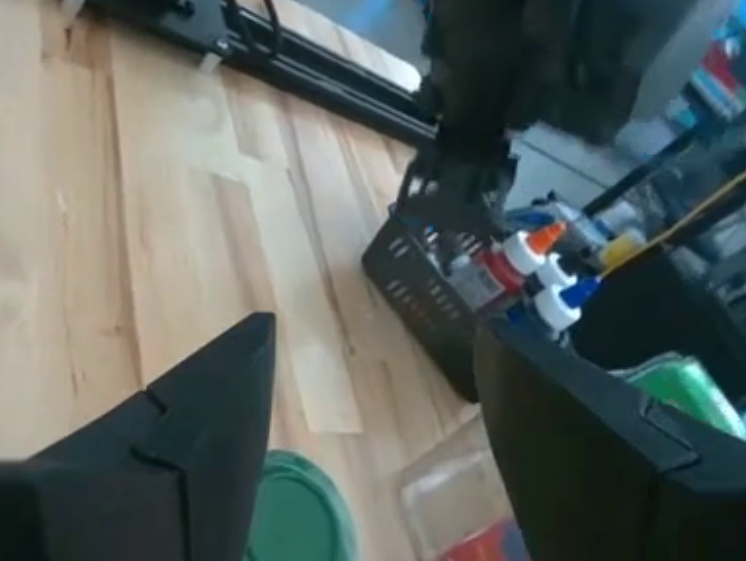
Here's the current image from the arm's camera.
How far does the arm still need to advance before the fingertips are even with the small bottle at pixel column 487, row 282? 296 mm
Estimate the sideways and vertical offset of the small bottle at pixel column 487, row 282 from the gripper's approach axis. right: 96 mm, down: 131 mm
